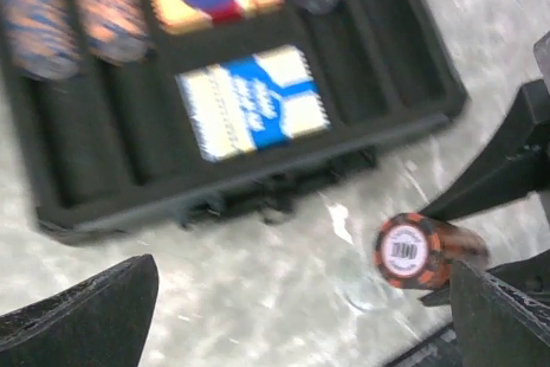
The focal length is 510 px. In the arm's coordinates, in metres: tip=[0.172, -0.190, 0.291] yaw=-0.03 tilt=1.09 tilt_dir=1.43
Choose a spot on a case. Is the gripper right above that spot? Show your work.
Case: pixel (120, 171)
Spot straight below the gripper: (246, 294)
Offset right in the picture ≈ -0.094 m
Offset up in the picture ≈ 0.082 m
Picture right, in the arm's axes = (cos(yaw), sin(yaw)) = (cos(-0.03), sin(-0.03)) = (1.000, -0.030)
Picture up, in the arm's axes = (-sin(yaw), cos(yaw)) = (0.030, 1.000)
Move = offset right × picture right + offset up × picture up = -0.094 × (1.000, -0.030) + 0.082 × (0.030, 1.000) = (-0.092, 0.085) m
Goal = tip + move = (0.172, -0.190) + (-0.092, 0.085) = (0.080, -0.105) m
Length of the move = √((-0.092)² + 0.085²) = 0.125 m
Lined up (within 0.02 m)? 0.125 ≥ 0.02, so no
